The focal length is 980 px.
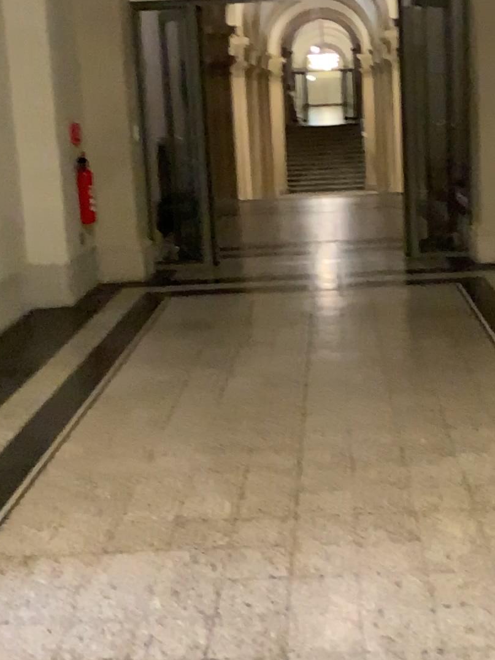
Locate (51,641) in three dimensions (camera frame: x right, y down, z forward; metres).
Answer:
(-0.51, 0.82, 2.72)

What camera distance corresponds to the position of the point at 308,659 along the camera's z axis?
253 cm

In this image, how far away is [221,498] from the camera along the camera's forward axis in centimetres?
353

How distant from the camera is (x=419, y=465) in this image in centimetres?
367

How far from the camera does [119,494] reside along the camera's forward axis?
3615 mm

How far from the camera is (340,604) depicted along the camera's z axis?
2.78 metres

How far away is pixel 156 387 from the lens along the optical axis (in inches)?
188

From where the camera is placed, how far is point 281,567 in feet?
9.87

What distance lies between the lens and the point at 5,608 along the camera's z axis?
2.90 meters

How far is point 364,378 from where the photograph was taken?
15.6 feet
